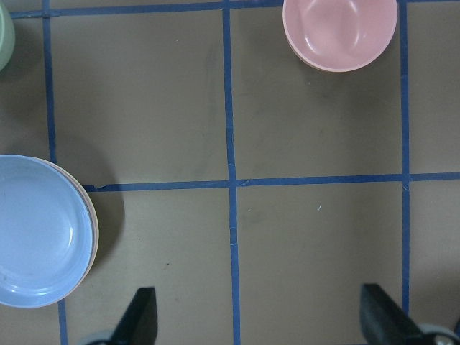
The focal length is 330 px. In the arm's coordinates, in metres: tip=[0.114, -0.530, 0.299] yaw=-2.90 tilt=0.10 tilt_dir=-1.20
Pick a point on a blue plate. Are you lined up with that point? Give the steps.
Blue plate: pixel (36, 230)
Where the gripper would land: (244, 216)
Gap right in the image ~ -0.287 m
Gap up in the image ~ -0.015 m
Image right, in the arm's axes = (cos(yaw), sin(yaw)) = (cos(-2.90), sin(-2.90)) = (-0.971, -0.239)
Image up, in the arm's axes = (-sin(yaw), cos(yaw)) = (0.239, -0.971)
Move = gap right * image right + gap up * image up = -0.287 * (-0.971, -0.239) + (-0.015) * (0.239, -0.971) = (0.275, 0.083) m
New position = tip + move = (0.114, -0.530) + (0.275, 0.083) = (0.389, -0.447) m
Distance to move = sqrt(0.275**2 + 0.083**2) = 0.287 m
Lined up (within 0.02 m)? 0.287 >= 0.02, so no
